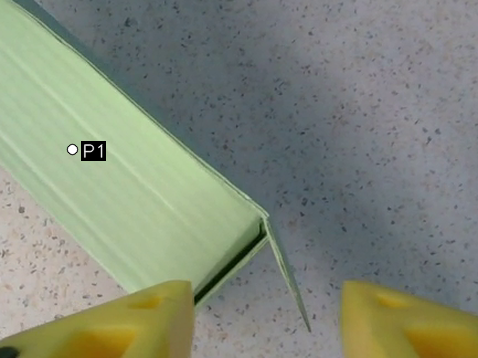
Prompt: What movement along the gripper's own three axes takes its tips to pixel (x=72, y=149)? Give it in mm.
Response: 55 to the left, 16 up and 40 forward

